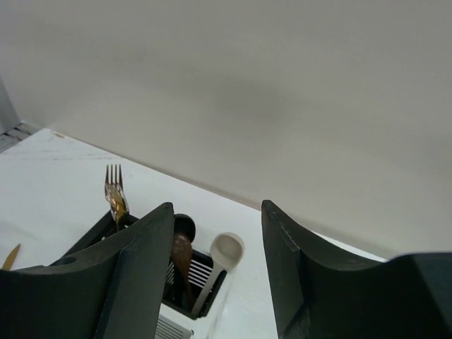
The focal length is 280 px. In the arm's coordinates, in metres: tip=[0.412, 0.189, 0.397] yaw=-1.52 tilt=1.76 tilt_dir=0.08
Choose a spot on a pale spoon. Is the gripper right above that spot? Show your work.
Pale spoon: at (227, 253)
Where the gripper would land: below the image
Gap right in the image: about 0.037 m
Gap up in the image: about 0.122 m
Image right, in the arm's axes = (cos(yaw), sin(yaw)) = (cos(-1.52), sin(-1.52)) = (0.051, -0.999)
Image up, in the arm's axes = (-sin(yaw), cos(yaw)) = (0.999, 0.051)
Move = gap right * image right + gap up * image up = 0.037 * (0.051, -0.999) + 0.122 * (0.999, 0.051) = (0.124, -0.031) m
New position = tip + move = (0.412, 0.189) + (0.124, -0.031) = (0.536, 0.158) m
Length of the move = sqrt(0.124^2 + (-0.031)^2) = 0.128 m
Lined up (within 0.02 m)? 0.128 >= 0.02, so no
